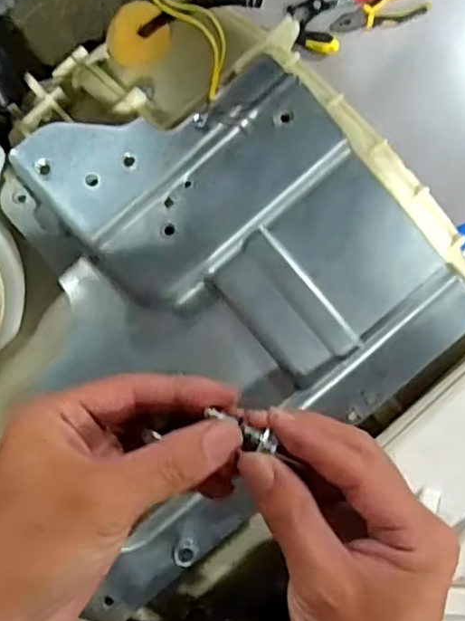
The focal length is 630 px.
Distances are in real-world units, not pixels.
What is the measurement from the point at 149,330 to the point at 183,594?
181mm

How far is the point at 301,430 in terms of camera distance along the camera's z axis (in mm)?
238

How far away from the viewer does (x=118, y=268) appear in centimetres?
37.6

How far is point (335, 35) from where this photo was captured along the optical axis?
1.037 meters

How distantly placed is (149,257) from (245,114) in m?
0.100

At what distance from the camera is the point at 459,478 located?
355mm

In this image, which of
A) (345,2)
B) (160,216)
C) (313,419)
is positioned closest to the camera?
(313,419)

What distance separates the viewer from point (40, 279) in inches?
16.48

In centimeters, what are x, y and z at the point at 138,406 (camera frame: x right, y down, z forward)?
(-3.6, 3.7, 24.4)

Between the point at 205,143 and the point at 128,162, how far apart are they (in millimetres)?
48

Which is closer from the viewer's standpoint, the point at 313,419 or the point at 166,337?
the point at 313,419

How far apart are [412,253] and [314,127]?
0.095 meters

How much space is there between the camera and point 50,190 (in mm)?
378

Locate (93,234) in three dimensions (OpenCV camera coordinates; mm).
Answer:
(-84, -46, 380)

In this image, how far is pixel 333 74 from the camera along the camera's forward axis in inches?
41.24

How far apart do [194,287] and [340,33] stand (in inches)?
31.85

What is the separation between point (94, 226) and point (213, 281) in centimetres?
7.9

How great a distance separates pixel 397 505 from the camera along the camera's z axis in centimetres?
23.0

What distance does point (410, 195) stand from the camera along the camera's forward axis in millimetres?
388

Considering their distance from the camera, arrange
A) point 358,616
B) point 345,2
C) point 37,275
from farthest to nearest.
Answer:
point 345,2
point 37,275
point 358,616

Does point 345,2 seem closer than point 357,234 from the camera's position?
No

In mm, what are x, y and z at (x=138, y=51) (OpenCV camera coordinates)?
(-64, -177, 434)
